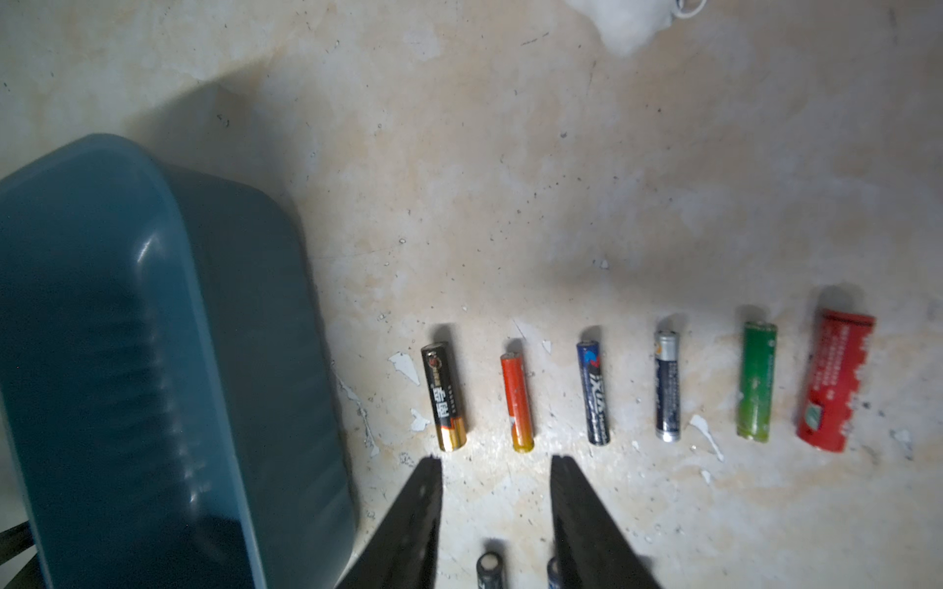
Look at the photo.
- How far off is the orange battery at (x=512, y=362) from whoever took this picture? I need it in centimeters. Format: JSON
- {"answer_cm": 15.3}
- what sideways move puts the gripper in line with the orange battery? I need it in centimeters. Format: JSON Positive means right.
- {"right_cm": 0.9}
